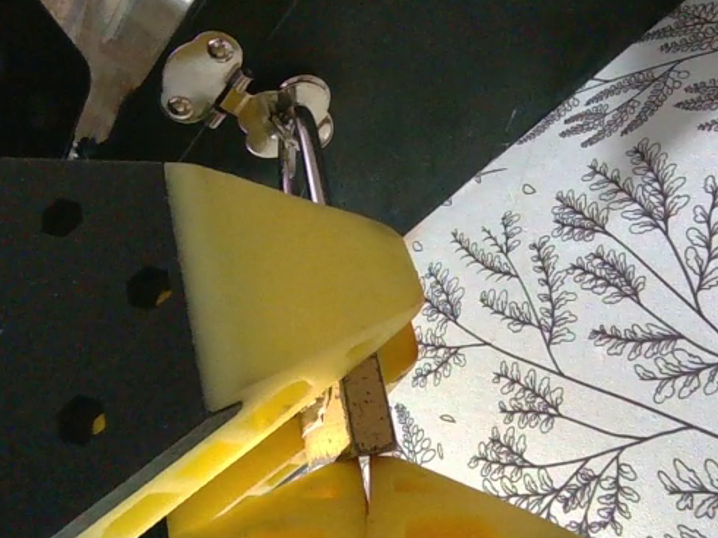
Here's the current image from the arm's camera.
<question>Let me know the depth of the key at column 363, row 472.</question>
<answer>I'd say 8.4 cm.</answer>
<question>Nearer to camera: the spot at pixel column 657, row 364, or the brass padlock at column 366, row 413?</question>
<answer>The brass padlock at column 366, row 413.</answer>
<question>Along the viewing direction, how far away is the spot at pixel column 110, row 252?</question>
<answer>Its depth is about 7.3 cm.</answer>
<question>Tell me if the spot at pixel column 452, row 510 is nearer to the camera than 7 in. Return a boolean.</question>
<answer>True</answer>
